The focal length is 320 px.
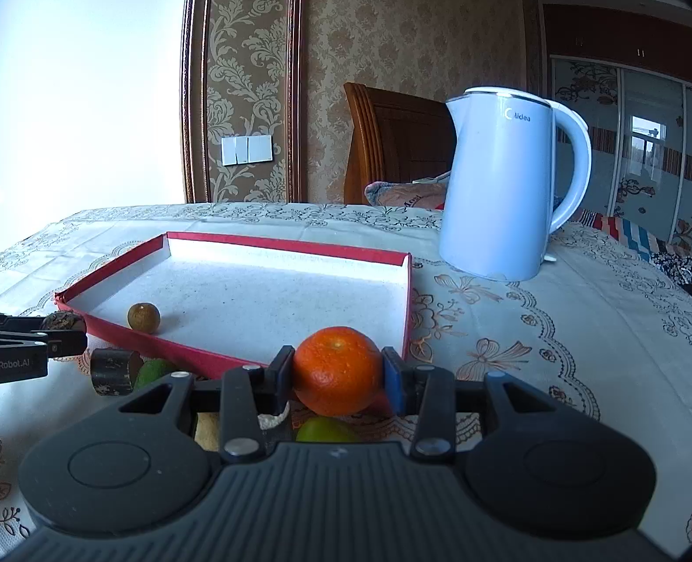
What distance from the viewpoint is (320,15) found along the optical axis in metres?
0.939

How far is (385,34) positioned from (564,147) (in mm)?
2669

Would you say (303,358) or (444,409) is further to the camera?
(303,358)

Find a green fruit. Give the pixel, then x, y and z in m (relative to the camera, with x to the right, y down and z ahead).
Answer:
[325,429], at (-0.010, 0.073, 0.149)

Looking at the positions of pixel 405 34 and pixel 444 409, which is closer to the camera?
pixel 444 409

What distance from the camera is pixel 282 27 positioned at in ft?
2.764

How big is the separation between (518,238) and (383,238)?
7.77 inches

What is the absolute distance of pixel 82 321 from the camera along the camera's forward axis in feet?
0.601

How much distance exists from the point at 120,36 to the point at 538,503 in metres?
1.178

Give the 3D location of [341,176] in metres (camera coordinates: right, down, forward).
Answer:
(-0.016, -0.428, 1.291)

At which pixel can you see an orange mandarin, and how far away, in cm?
(338,369), 11.9 cm

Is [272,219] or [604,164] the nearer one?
[272,219]

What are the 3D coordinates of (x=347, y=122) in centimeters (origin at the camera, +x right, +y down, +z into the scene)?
(0.7, -63.9, 121.1)

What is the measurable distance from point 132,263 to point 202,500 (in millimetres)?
377

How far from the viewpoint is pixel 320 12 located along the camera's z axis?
3.060 feet

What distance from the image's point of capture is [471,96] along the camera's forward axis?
32.7cm

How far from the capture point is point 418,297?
32.5 centimetres

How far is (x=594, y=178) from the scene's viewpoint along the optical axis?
100.02 inches

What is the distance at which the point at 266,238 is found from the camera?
364 mm
